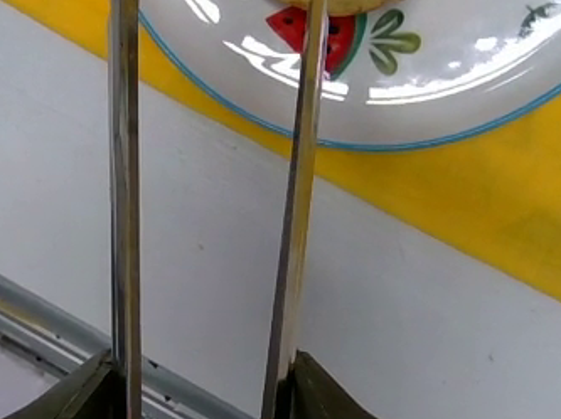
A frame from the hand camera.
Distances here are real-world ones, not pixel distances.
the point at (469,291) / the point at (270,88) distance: 120 millimetres
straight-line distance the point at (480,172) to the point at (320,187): 63 millimetres
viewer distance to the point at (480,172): 267 millimetres
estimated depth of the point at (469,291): 286 millimetres
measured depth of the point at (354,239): 287 millimetres
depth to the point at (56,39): 283 millimetres
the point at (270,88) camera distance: 264 millimetres
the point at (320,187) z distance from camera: 282 millimetres
